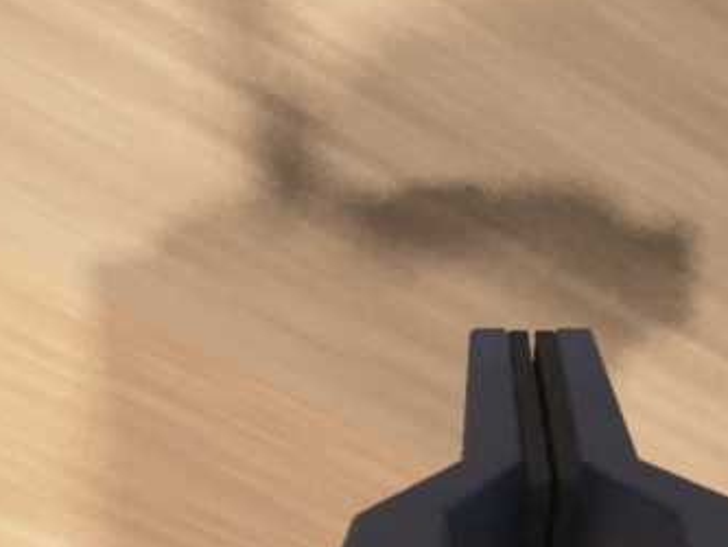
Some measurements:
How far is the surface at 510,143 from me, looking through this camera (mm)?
190 millimetres
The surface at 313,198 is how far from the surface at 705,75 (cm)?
8.4 centimetres
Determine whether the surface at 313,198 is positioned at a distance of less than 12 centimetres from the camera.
nope
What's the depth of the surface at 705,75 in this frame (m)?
0.191 metres
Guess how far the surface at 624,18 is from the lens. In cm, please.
18.6 centimetres
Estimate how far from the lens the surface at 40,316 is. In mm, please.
189 millimetres
